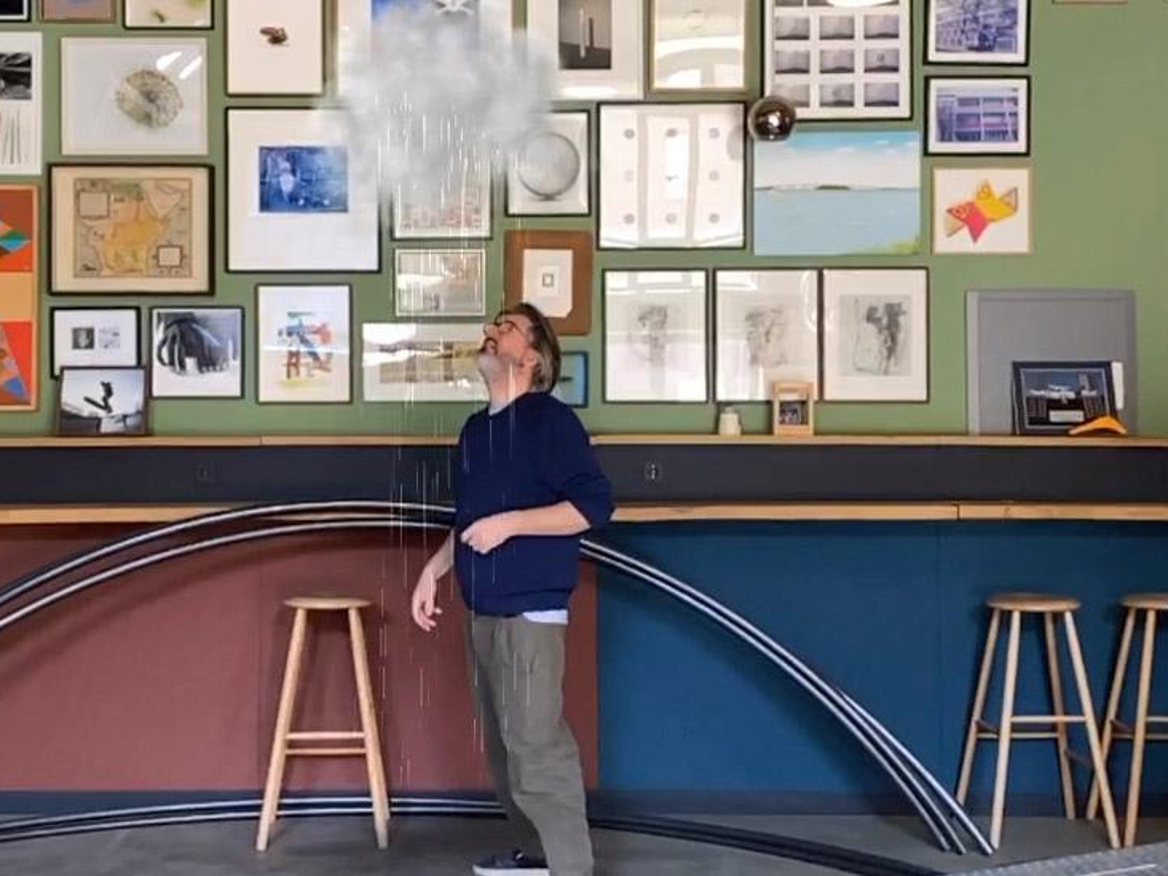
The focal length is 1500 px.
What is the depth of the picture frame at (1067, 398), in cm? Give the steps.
Edges: (1011, 398), (1117, 398)
Actual size ~ 35.9 cm
Size in the image = 1117 - 1011 = 106 px
Distance = focal length * actual size / size in the image = 1500 * 35.9 / 106 = 508.0 cm
